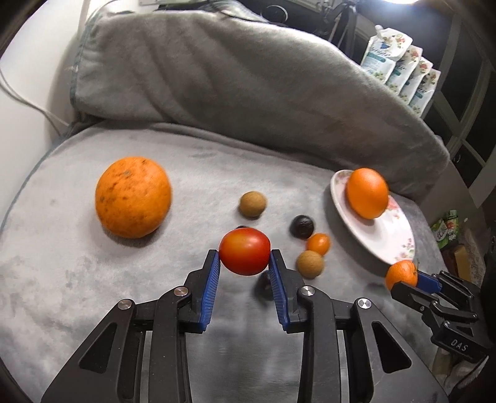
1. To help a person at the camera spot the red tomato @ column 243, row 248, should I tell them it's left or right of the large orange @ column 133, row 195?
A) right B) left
A
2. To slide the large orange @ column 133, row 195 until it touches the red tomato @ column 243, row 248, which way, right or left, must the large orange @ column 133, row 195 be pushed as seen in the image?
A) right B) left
A
